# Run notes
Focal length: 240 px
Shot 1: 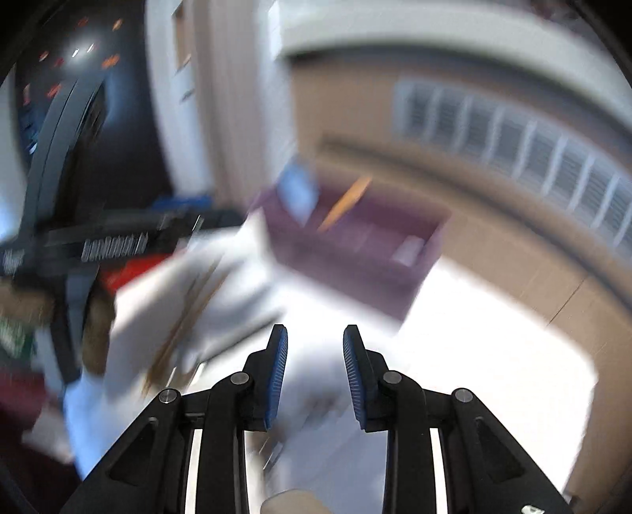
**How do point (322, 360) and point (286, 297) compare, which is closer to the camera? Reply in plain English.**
Looking at point (322, 360) and point (286, 297), what sits nearer the lens is point (322, 360).

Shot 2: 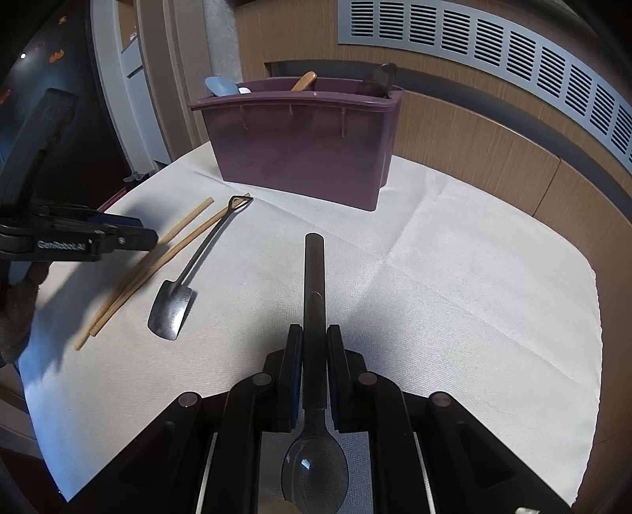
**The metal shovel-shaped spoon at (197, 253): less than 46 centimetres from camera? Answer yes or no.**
Yes.

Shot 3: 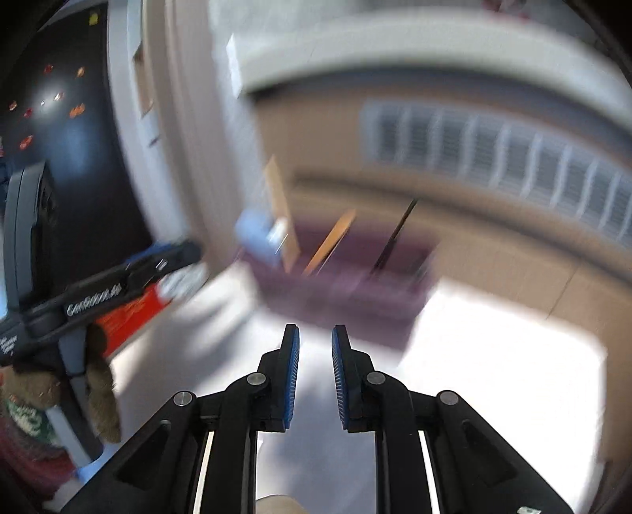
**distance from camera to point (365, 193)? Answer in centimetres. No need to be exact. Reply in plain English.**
In camera coordinates, point (365, 193) has a depth of 30 centimetres.

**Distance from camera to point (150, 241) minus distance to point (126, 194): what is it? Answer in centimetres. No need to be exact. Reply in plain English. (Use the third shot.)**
The extra depth of point (150, 241) over point (126, 194) is 26 centimetres.

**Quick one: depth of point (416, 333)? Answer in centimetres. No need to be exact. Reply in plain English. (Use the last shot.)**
Point (416, 333) sits 24 centimetres from the camera.

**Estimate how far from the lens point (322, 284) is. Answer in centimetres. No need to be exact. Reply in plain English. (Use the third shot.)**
Point (322, 284) has a depth from the camera of 17 centimetres.

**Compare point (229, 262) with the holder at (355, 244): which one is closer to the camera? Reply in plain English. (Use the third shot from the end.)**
Comparing how far point (229, 262) and the holder at (355, 244) are from the camera, the nearer is the holder at (355, 244).

